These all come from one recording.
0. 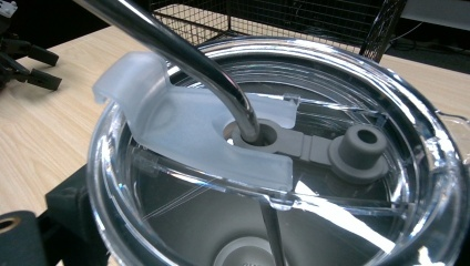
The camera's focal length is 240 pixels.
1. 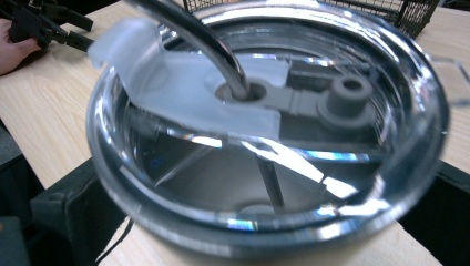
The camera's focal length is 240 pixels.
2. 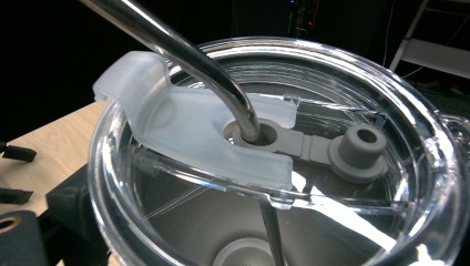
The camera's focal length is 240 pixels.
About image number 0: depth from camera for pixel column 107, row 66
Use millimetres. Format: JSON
{"answer_mm": 458}
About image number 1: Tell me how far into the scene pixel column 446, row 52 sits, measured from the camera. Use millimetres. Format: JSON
{"answer_mm": 334}
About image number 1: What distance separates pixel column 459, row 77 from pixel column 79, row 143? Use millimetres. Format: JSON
{"answer_mm": 470}
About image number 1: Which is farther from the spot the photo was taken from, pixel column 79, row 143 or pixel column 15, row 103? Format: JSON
{"answer": "pixel column 15, row 103"}
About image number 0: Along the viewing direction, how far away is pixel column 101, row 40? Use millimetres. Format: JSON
{"answer_mm": 543}
